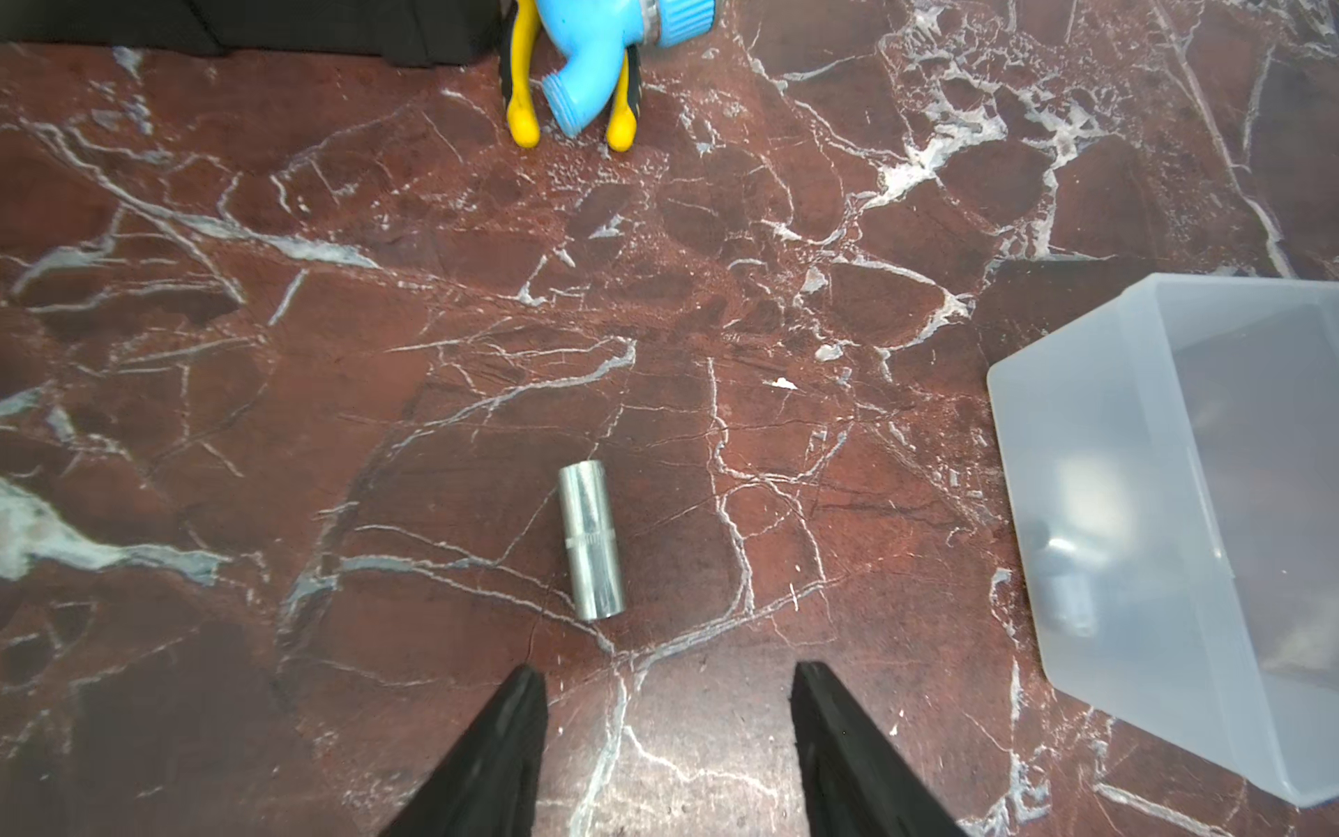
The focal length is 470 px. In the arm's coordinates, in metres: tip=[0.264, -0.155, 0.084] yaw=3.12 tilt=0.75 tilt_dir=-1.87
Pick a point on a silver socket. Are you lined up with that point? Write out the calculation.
Silver socket: at (593, 551)
Where the gripper would land if lowered vertically: (616, 622)
Error right in the image ~ -0.010 m
Error up in the image ~ 0.023 m
Image right, in the arm's axes = (cos(yaw), sin(yaw)) = (cos(3.12), sin(3.12)) = (-1.000, 0.022)
Image up, in the arm's axes = (-sin(yaw), cos(yaw)) = (-0.022, -1.000)
Move = error right * image right + error up * image up = -0.010 * (-1.000, 0.022) + 0.023 * (-0.022, -1.000) = (0.009, -0.023) m
New position = tip + move = (0.264, -0.155) + (0.009, -0.023) = (0.273, -0.178) m
Distance to move = sqrt(0.009**2 + (-0.023)**2) = 0.025 m
Lined up (within 0.02 m)? 0.025 >= 0.02, so no
